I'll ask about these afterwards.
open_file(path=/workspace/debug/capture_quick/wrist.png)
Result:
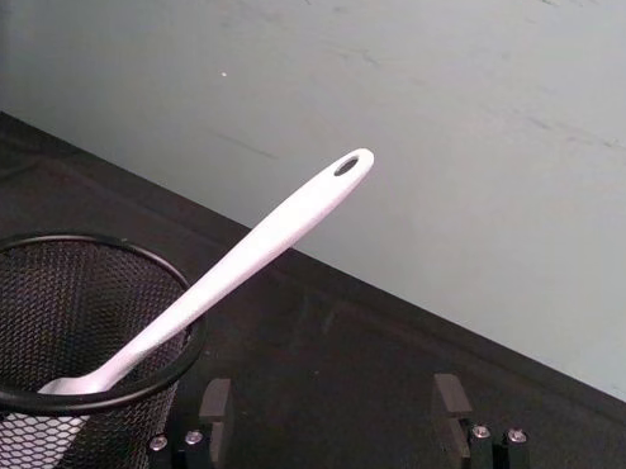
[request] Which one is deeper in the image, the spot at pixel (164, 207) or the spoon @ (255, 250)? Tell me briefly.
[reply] The spot at pixel (164, 207), by depth.
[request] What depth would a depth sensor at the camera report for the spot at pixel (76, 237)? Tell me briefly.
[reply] It's roughly 20.3 centimeters from the lens.
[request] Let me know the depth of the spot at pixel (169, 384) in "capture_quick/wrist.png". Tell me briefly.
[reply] Its depth is about 16.1 centimeters.
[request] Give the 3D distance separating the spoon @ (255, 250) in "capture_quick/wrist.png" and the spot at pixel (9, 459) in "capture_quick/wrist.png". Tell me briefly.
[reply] 10.0 centimeters
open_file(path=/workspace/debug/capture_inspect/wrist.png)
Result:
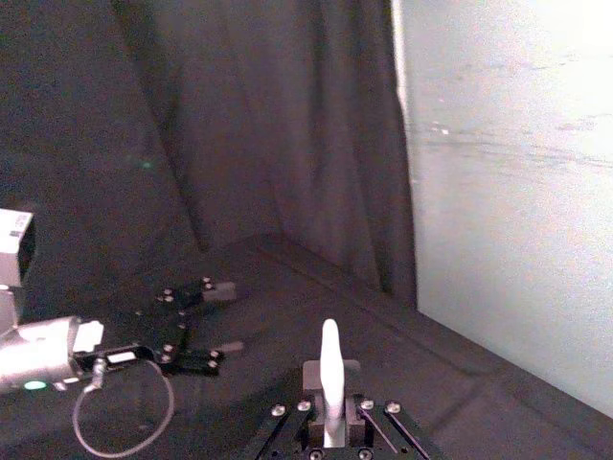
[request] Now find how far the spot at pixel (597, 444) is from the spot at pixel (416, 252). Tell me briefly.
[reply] Just about 61.9 centimeters.
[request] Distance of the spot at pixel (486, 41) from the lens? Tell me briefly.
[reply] It's roughly 62.0 centimeters from the lens.
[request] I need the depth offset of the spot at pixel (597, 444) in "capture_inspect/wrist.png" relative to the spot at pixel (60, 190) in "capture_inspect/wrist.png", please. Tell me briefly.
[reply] About -38.0 centimeters.
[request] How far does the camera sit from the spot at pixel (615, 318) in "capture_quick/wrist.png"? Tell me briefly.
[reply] 72.4 centimeters.
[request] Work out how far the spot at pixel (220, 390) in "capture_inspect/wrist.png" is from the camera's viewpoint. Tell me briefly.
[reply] I'd estimate 44.1 centimeters.
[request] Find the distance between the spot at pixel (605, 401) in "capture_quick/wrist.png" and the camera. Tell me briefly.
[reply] About 40.0 centimeters.
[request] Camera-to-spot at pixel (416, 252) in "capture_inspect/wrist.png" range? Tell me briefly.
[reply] I'd say 91.6 centimeters.
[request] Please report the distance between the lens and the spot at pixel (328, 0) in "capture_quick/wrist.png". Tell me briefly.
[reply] Estimated at 64.3 centimeters.
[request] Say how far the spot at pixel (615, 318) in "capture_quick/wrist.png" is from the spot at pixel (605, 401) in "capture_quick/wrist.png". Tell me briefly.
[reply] Roughly 38.2 centimeters.
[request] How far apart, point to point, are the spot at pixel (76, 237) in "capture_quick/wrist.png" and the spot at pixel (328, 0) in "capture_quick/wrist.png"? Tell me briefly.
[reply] About 55.1 centimeters apart.
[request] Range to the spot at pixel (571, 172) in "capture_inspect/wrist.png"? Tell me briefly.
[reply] I'd estimate 57.6 centimeters.
